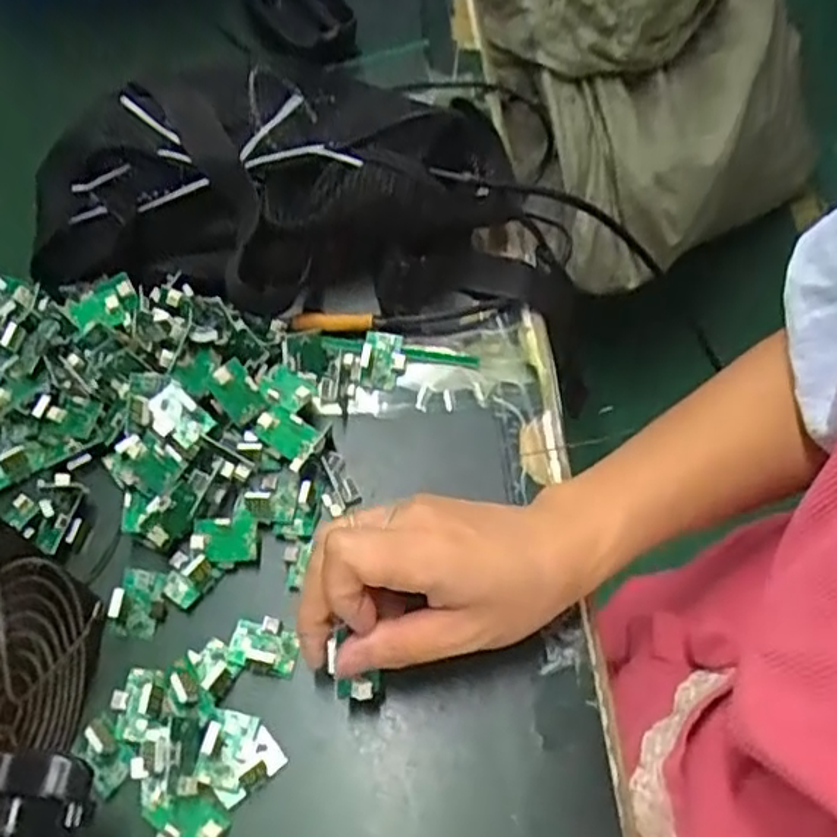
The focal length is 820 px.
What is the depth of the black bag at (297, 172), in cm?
46.3
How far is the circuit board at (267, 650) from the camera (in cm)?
37.2
